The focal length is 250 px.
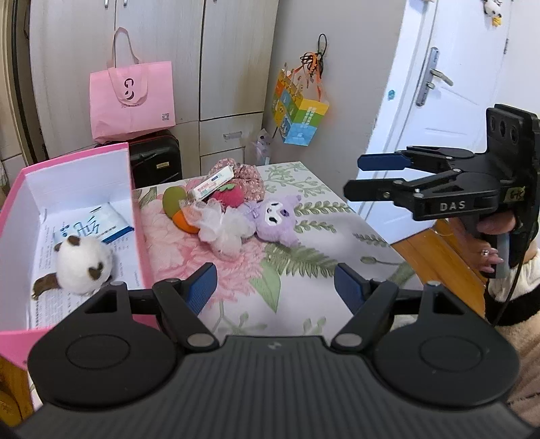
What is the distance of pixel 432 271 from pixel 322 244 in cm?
124.0

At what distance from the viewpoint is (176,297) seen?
8.6 centimetres

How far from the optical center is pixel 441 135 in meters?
0.874

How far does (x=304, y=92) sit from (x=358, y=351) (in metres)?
0.897

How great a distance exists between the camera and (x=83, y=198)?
34.2 centimetres

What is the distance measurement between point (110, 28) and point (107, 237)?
0.812m

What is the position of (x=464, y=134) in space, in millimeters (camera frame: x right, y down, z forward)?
(965, -372, 960)

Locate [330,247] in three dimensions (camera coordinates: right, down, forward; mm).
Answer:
(91, 61, 386)

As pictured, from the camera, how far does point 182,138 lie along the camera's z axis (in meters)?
1.065

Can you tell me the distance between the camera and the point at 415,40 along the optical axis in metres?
0.534

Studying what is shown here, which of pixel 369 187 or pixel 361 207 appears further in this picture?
pixel 361 207

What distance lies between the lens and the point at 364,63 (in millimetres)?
655

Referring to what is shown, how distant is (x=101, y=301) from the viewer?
0.071 metres

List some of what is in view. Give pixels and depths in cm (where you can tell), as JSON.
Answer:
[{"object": "tissue pack", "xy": [211, 184], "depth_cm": 39.7}, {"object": "purple plush", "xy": [278, 220], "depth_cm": 36.4}, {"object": "pink tote bag", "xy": [132, 98], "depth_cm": 72.0}, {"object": "pink box", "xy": [137, 216]}, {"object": "red strawberry plush", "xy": [231, 195], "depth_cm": 37.8}, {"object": "white fluffy puff", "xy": [223, 226], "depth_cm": 32.2}]

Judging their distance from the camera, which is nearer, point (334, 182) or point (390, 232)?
point (334, 182)

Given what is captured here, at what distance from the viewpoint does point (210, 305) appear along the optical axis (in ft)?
0.923

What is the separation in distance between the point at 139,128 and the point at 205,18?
1.679ft

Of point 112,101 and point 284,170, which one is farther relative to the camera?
point 112,101
